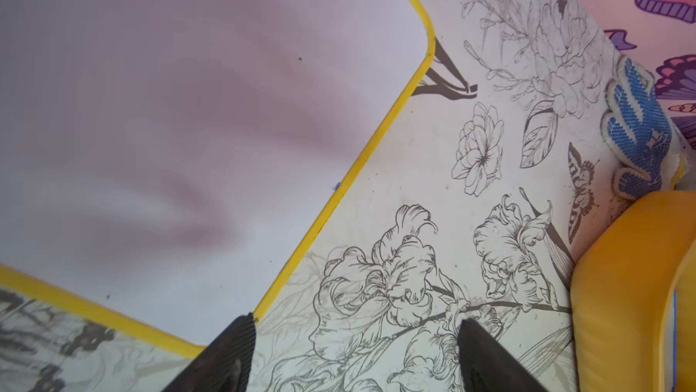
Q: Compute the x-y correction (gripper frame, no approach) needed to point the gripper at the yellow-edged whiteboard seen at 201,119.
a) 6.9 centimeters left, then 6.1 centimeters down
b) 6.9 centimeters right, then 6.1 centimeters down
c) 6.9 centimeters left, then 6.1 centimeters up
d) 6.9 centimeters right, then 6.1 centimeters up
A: c
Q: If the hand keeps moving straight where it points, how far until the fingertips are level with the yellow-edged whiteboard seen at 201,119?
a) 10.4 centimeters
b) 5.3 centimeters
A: b
